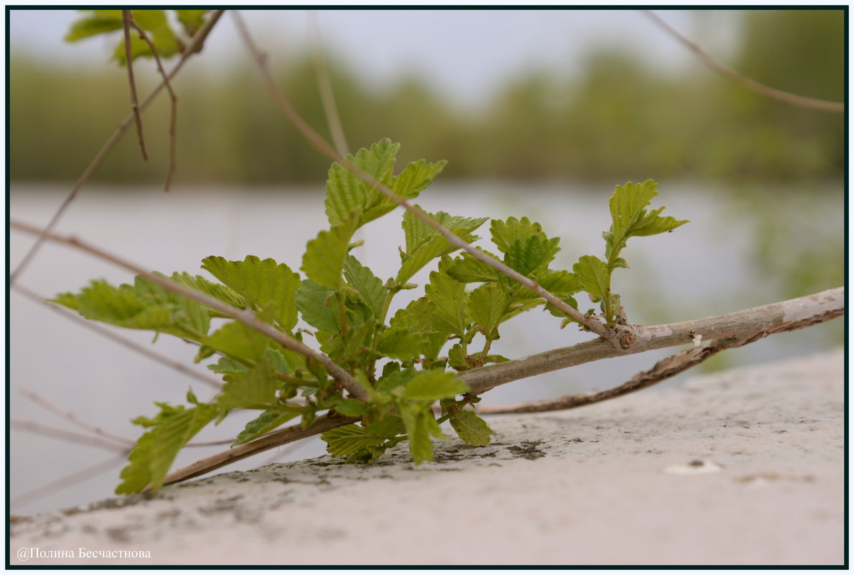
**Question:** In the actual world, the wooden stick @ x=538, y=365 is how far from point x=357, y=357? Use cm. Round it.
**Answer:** 6 cm

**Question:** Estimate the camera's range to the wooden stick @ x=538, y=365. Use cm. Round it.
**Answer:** 34 cm

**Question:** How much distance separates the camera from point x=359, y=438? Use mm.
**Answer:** 341 mm

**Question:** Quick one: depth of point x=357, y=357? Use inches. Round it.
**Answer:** 13 in

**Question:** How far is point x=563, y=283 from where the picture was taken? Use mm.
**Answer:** 346 mm

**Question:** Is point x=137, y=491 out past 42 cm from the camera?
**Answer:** Nope

